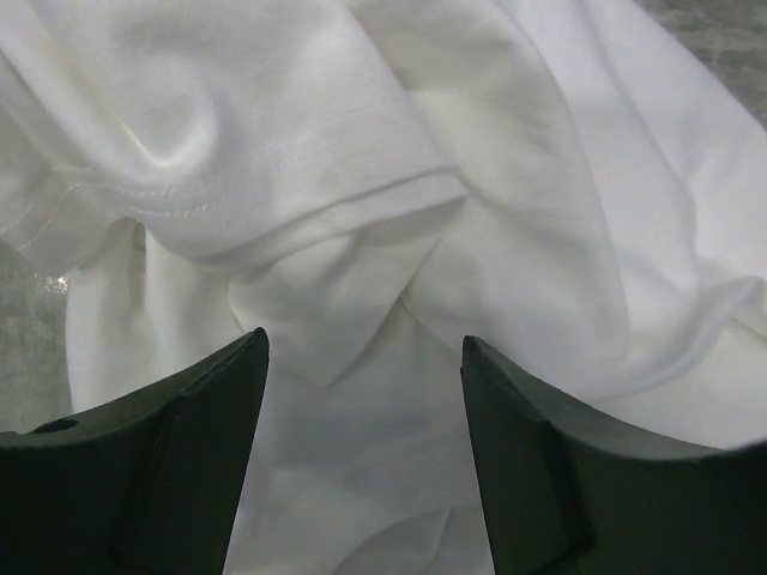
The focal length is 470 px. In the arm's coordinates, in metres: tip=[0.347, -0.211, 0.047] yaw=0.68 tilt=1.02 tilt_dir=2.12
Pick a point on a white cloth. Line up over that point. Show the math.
White cloth: at (374, 180)
Spot straight below the gripper: (359, 346)
Gap right in the image ≈ -0.003 m
Gap up in the image ≈ 0.042 m
Image right, in the arm's axes = (cos(yaw), sin(yaw)) = (cos(0.68), sin(0.68)) = (0.778, 0.629)
Image up, in the arm's axes = (-sin(yaw), cos(yaw)) = (-0.629, 0.778)
Move = gap right × image right + gap up × image up = -0.003 × (0.778, 0.629) + 0.042 × (-0.629, 0.778) = (-0.029, 0.031) m
New position = tip + move = (0.347, -0.211) + (-0.029, 0.031) = (0.318, -0.180) m
Distance to move = √((-0.029)² + 0.031²) = 0.042 m
Already lined up (within 0.02 m)? 0.042 ≥ 0.02, so no
